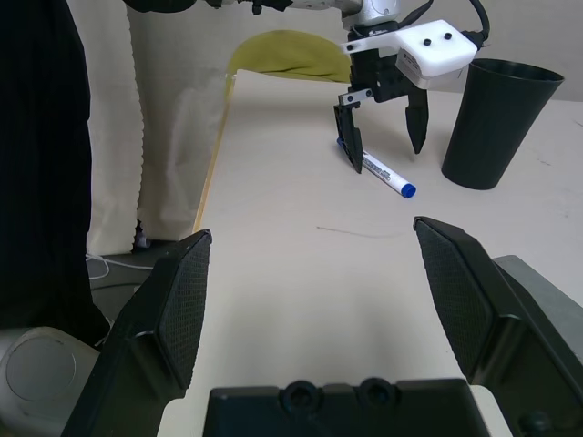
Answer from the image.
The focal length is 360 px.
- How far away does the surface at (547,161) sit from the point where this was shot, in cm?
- 45.2 cm
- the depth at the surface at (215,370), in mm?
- 191 mm
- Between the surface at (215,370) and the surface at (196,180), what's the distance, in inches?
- 38.9 in
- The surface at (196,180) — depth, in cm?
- 112.8 cm
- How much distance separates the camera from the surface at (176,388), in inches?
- 3.6 in
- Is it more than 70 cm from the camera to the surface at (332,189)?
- no
